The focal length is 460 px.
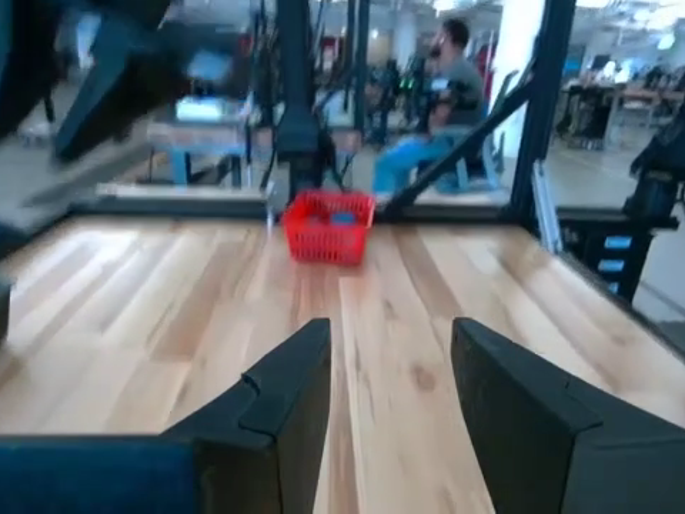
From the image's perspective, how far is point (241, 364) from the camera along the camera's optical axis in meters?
0.400

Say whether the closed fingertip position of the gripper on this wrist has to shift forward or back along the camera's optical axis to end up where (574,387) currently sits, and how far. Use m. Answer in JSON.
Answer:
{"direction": "back", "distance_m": 0.040}

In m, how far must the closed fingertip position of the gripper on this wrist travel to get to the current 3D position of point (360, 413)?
0.259

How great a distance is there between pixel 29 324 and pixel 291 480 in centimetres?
48.0

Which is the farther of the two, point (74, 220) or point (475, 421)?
point (74, 220)

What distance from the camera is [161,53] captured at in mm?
249

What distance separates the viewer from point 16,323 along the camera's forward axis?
1.470 feet

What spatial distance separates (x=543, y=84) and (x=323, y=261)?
43.0 cm

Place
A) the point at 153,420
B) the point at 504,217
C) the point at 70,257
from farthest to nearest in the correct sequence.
the point at 504,217, the point at 70,257, the point at 153,420

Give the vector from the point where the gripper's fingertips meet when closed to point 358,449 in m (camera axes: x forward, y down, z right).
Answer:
(0.206, 0.111, -0.002)

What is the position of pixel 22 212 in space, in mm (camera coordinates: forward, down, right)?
(3329, -319, -2277)

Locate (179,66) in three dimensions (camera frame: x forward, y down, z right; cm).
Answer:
(25.9, -10.6, -9.1)

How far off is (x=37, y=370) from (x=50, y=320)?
0.084m

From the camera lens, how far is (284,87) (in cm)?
65.4

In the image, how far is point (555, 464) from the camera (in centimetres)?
6.1

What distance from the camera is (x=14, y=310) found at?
46.8 cm

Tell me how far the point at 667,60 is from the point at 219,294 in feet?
15.734

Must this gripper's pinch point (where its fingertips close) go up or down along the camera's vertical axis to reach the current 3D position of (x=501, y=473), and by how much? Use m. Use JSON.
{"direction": "down", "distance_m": 0.017}

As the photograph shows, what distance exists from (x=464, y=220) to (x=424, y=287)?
10.48 inches

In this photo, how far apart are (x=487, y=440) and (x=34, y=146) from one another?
20.154 ft

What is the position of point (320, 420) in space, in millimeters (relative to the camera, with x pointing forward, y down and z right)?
(87, 31, -4)

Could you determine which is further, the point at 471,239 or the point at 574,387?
the point at 471,239

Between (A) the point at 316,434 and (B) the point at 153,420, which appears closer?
(A) the point at 316,434

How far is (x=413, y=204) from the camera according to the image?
2.641 feet

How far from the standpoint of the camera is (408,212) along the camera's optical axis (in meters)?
0.774

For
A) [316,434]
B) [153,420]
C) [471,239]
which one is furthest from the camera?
[471,239]

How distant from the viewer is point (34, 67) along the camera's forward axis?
0.266 meters
